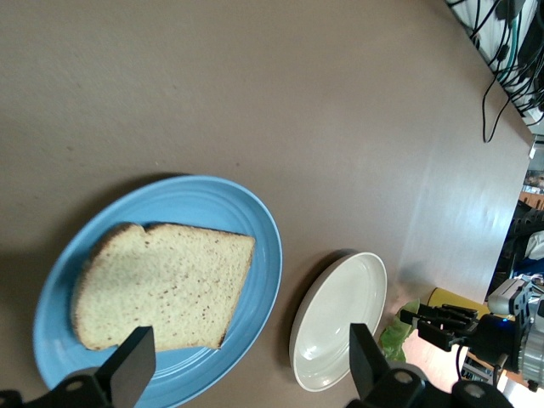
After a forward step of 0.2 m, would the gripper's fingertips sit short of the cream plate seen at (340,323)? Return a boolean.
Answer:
true
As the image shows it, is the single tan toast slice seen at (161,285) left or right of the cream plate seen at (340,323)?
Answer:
left
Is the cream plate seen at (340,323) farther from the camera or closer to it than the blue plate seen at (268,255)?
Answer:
farther
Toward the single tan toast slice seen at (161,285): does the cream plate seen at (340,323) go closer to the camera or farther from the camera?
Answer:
closer
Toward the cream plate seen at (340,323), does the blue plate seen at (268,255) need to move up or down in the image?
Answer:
down
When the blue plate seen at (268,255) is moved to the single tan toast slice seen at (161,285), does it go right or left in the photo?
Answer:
left
